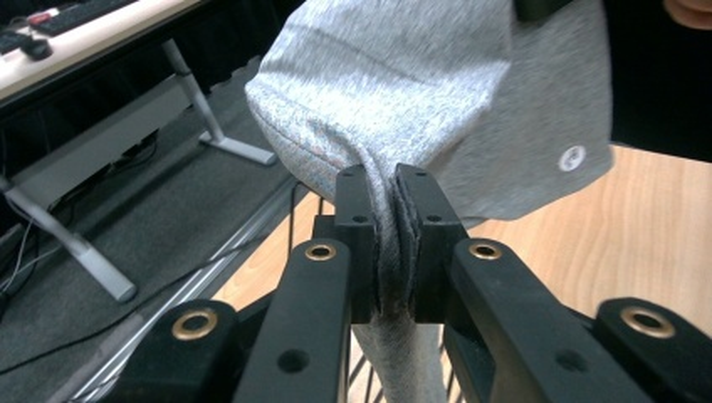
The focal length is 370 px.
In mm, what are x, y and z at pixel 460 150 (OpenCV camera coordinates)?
(46, -23, 161)

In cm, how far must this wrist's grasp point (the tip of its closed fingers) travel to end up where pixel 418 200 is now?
2.2

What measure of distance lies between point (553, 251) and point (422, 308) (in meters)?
0.379

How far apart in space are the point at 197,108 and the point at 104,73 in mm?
820

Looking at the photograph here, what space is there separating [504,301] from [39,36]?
4.604 ft

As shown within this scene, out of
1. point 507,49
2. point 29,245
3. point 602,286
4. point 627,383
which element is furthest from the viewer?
point 29,245

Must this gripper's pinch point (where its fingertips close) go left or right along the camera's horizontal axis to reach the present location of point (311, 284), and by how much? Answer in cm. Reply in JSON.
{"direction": "left", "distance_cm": 1.8}

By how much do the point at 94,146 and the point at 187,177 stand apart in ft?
1.266

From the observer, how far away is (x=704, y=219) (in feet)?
1.322

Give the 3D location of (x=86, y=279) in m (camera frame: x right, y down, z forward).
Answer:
(-0.995, 0.287, 1.334)

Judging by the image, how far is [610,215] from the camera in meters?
0.426

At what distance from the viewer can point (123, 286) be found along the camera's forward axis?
4.085 feet

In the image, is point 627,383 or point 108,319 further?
point 108,319

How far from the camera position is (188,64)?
1.978 meters

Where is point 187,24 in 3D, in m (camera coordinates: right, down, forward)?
(-0.472, -0.496, 1.010)

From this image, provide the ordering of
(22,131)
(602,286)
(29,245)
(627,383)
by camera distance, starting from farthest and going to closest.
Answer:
(29,245)
(22,131)
(602,286)
(627,383)

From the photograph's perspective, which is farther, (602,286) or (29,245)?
(29,245)

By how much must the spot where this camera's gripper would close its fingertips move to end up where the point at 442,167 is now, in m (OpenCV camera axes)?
(0.027, -0.017, 0.042)

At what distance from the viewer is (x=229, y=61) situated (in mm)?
2189

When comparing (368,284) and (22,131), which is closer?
(368,284)

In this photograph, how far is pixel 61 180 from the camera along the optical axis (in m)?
1.284

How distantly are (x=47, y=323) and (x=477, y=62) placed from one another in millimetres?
1606

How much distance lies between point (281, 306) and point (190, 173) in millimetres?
1799

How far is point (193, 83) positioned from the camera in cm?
159.5

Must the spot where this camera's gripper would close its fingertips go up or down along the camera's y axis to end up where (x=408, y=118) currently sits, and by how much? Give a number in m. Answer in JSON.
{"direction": "up", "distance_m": 0.035}

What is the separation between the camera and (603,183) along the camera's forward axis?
0.459 meters

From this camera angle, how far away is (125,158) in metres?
1.816
